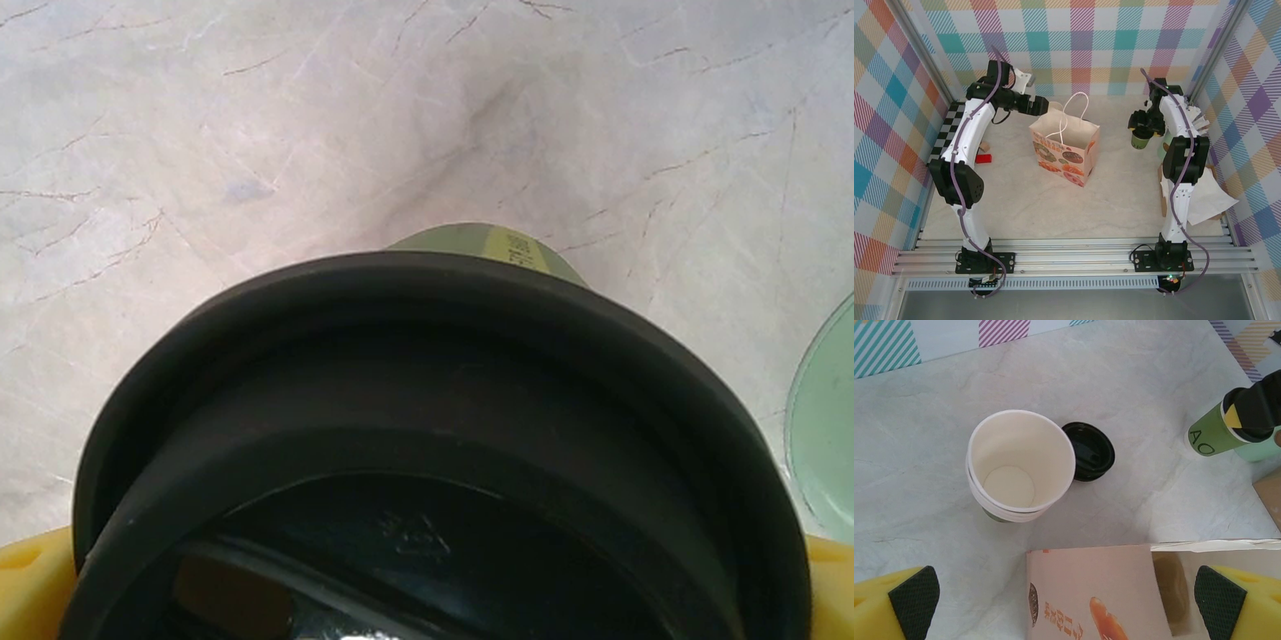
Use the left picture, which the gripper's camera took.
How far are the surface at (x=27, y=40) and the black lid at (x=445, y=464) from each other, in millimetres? 182 millimetres.
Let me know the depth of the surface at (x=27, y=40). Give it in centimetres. 16.9 centimetres.
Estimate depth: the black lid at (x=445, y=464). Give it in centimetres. 5.3 centimetres.
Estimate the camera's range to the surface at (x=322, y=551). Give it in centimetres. 6.0 centimetres.
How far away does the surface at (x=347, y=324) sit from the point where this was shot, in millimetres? 64 millimetres.
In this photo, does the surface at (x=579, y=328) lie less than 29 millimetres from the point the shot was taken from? No.
